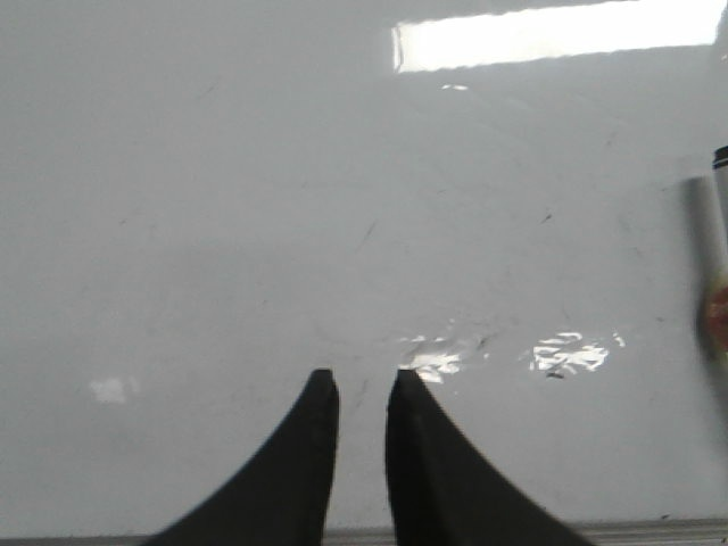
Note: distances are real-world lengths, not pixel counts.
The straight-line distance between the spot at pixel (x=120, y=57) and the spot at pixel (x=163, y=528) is 218 mm.
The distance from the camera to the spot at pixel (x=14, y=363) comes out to 256 mm.
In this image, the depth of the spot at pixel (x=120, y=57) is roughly 273 mm.
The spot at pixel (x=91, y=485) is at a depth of 250 mm.
